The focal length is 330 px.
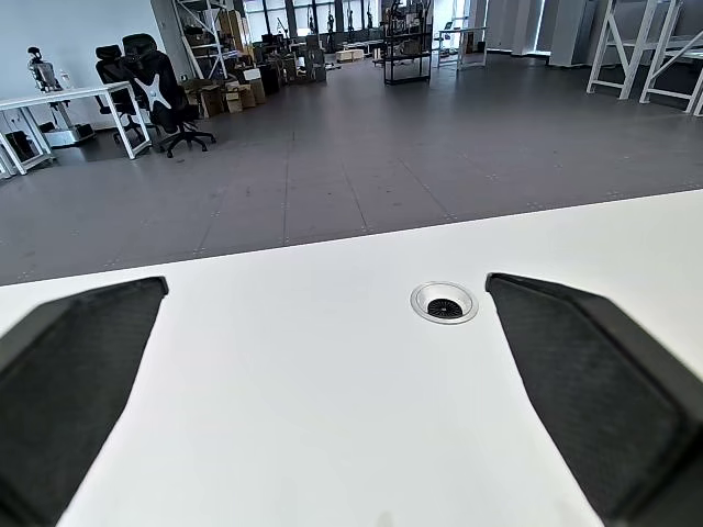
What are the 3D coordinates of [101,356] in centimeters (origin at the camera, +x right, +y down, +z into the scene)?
(-5.5, 1.7, 7.4)

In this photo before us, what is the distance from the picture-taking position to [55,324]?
2.44 inches

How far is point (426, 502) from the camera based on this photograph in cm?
19.2

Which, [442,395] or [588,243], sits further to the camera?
[588,243]

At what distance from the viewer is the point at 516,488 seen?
0.634 feet

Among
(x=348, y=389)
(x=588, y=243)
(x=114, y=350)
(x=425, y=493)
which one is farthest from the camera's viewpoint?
(x=588, y=243)

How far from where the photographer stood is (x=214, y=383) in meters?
0.280

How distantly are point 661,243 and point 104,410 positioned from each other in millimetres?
524

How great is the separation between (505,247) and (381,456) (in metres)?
0.299

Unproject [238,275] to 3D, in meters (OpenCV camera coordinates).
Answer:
(-0.140, -0.005, 0.413)

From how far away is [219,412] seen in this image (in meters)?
0.256

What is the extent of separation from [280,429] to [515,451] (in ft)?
0.516

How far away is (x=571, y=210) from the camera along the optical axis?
1.525ft

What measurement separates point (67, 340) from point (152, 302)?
0.101 feet

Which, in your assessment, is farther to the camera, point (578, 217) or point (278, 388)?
point (578, 217)

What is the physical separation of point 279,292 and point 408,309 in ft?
0.481

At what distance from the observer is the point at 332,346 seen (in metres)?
0.301

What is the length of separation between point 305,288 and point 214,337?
0.108 meters

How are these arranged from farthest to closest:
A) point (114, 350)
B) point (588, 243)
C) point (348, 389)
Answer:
point (588, 243)
point (348, 389)
point (114, 350)

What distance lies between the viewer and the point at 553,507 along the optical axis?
0.602ft

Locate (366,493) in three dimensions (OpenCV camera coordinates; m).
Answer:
(0.009, 0.128, 0.199)

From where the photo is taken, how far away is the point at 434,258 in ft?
1.320

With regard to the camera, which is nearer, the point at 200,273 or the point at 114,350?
the point at 114,350
